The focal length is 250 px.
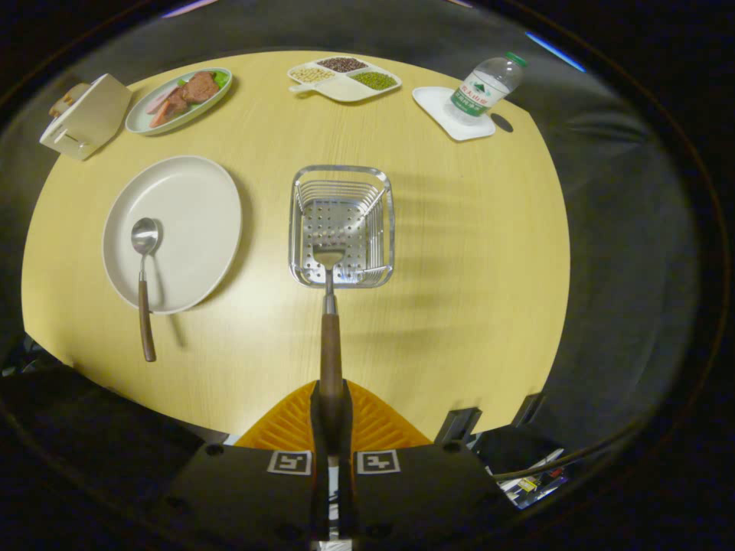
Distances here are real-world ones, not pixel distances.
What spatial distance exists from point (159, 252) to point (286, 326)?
194 millimetres

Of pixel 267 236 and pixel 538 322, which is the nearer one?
pixel 267 236

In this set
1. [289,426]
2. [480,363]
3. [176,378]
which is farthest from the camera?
[480,363]

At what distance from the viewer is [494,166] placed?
0.331 metres

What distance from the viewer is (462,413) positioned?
28.5cm

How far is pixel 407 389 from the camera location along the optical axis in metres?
0.280

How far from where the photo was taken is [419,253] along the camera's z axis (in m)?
0.293

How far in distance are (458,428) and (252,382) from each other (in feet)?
0.962

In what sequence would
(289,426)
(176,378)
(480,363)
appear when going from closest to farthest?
(289,426) < (176,378) < (480,363)

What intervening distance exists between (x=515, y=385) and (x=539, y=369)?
0.210 feet

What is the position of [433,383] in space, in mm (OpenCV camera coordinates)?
(90, 157, 288)

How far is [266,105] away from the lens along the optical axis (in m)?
0.270

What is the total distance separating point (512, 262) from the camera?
0.323 meters

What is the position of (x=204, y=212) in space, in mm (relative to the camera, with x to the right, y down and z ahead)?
(-187, -89, 241)

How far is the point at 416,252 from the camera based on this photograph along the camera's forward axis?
292 millimetres

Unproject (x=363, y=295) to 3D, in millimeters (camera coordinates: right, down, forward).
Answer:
(-4, 26, 276)

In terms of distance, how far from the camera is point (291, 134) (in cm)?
27.3

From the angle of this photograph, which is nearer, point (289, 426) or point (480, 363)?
point (289, 426)

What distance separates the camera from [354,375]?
0.878 feet

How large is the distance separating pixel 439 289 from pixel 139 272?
359 mm

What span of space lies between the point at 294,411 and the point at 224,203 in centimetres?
25.7

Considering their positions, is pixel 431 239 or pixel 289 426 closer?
pixel 289 426

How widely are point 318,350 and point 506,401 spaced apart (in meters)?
0.325
